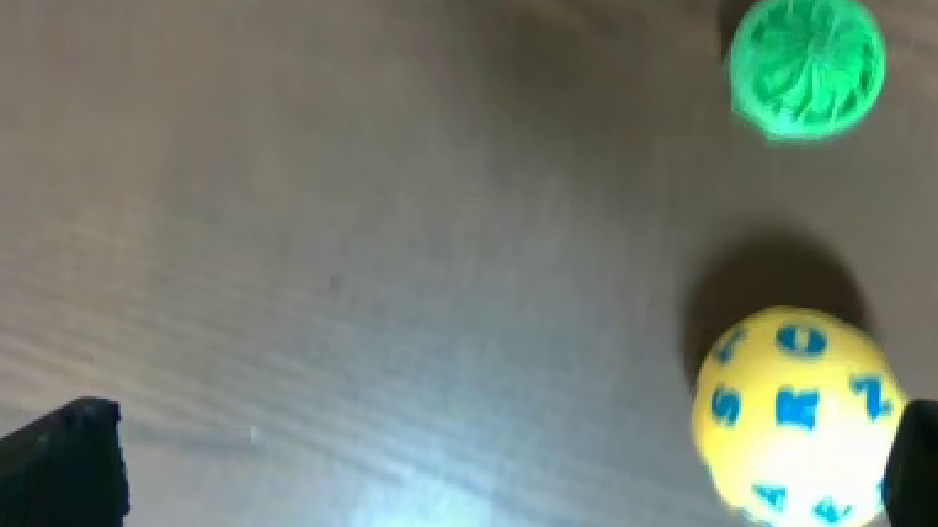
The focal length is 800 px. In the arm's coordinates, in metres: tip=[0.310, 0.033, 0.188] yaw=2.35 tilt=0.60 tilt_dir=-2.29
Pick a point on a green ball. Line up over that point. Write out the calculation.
Green ball: at (808, 50)
Going straight down, the gripper lands at: (518, 333)
Offset right in the picture ≈ 0.098 m
Offset up in the picture ≈ 0.097 m
Picture right, in the arm's axes = (cos(yaw), sin(yaw)) = (cos(2.35), sin(2.35)) = (-0.703, 0.711)
Picture up, in the arm's axes = (-sin(yaw), cos(yaw)) = (-0.711, -0.703)
Move = offset right · picture right + offset up · picture up = 0.098 · (-0.703, 0.711) + 0.097 · (-0.711, -0.703) = (-0.138, 0.001) m
Goal = tip + move = (0.310, 0.033) + (-0.138, 0.001) = (0.172, 0.034) m
Distance to move = √((-0.138)² + 0.001²) = 0.138 m
Lined up before the move (within 0.02 m)? 0.138 ≥ 0.02, so no
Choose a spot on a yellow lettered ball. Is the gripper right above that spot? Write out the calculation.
Yellow lettered ball: at (796, 385)
Going straight down, the gripper lands at: (518, 333)
Offset right in the picture ≈ 0.081 m
Offset up in the picture ≈ -0.009 m
Picture right, in the arm's axes = (cos(yaw), sin(yaw)) = (cos(2.35), sin(2.35)) = (-0.703, 0.711)
Picture up, in the arm's axes = (-sin(yaw), cos(yaw)) = (-0.711, -0.703)
Move = offset right · picture right + offset up · picture up = 0.081 · (-0.703, 0.711) + (-0.009) · (-0.711, -0.703) = (-0.051, 0.064) m
Goal = tip + move = (0.310, 0.033) + (-0.051, 0.064) = (0.259, 0.097) m
Distance to move = √((-0.051)² + 0.064²) = 0.082 m
Lined up (within 0.02 m)? 0.082 ≥ 0.02, so no
